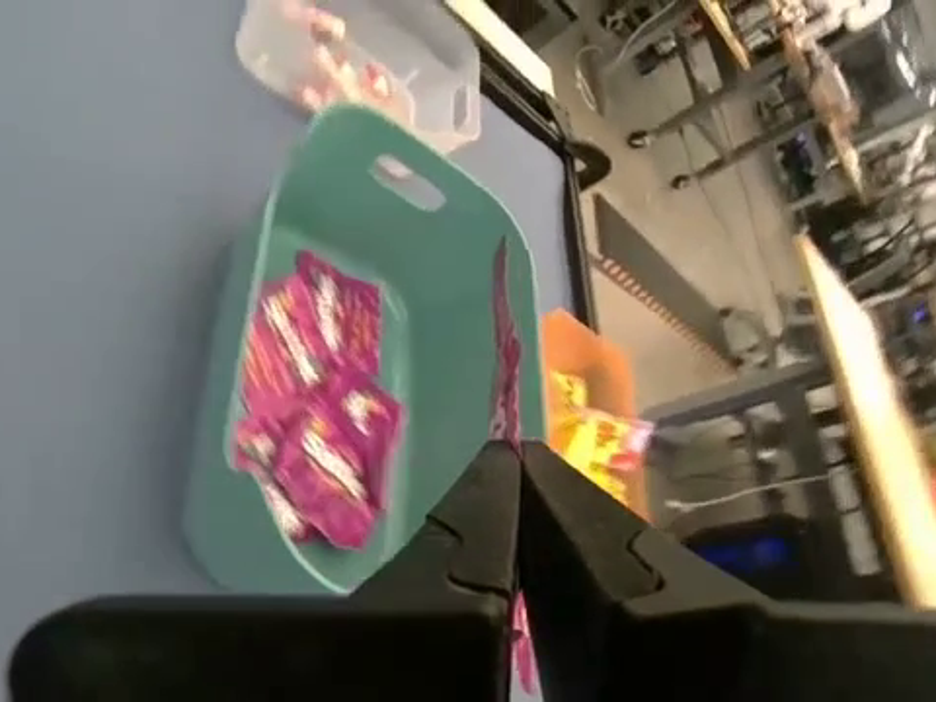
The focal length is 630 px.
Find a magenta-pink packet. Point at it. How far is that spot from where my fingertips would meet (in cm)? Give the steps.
Where the fingertips would meet: pixel (523, 461), depth: about 10.9 cm
Magenta-pink packet: pixel (350, 301), depth: about 45.9 cm
Ahead = object depth - fingertip depth = 45.9 - 10.9 = 35.0 cm
Right of the fingertips: about -9.2 cm
Down from the fingertips: about -5.7 cm
Distance = sqrt(ahead^2 + right^2 + down^2) = sqrt(35.0^2 + (-9.2)^2 + (-5.7)^2) = 36.6 cm
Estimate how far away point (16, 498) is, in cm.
27.7
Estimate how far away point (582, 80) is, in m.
3.435
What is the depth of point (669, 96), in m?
4.469
